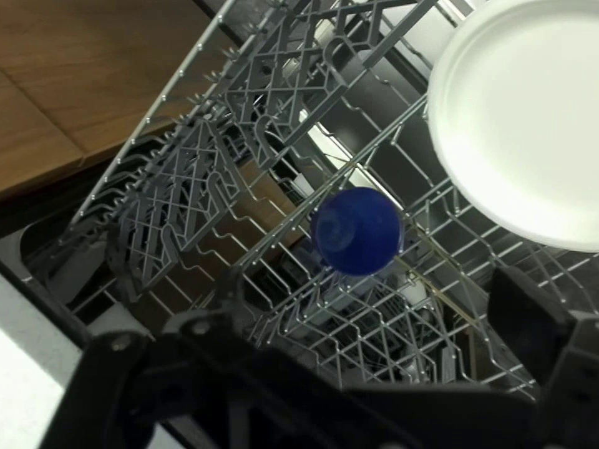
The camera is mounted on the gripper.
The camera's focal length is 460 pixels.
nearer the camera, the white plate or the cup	The white plate.
